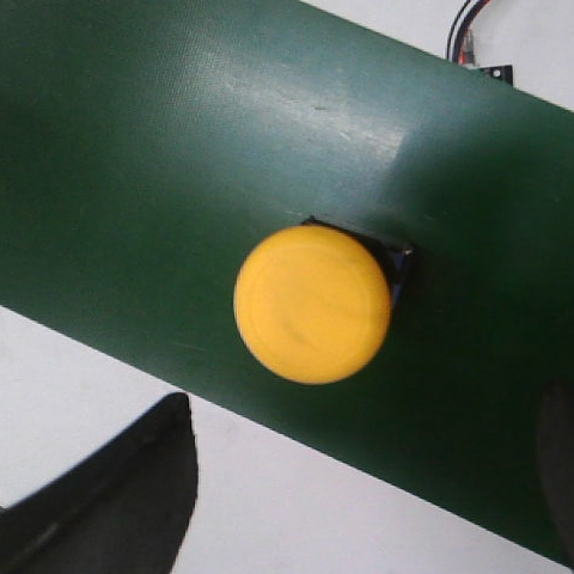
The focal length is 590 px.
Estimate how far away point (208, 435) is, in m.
0.30
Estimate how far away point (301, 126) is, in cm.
20.5
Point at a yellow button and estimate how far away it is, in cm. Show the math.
Position in the image: (312, 299)
Edges: (312, 225), (312, 383)
Apparent size = 383 - 225 = 158 px
True size ≈ 3.9 cm
Depth = focal length * true size / apparent size = 590 * 3.9 / 158 = 14.6 cm
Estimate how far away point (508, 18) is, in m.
0.25
